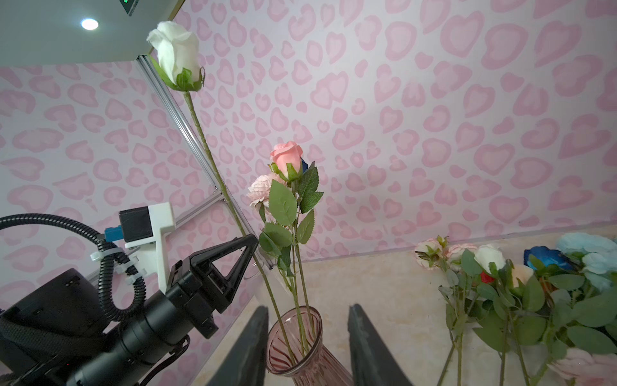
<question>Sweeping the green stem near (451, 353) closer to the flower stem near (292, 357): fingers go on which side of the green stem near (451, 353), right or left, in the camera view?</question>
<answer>right</answer>
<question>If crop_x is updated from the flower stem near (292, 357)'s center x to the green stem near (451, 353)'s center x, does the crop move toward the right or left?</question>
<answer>right</answer>
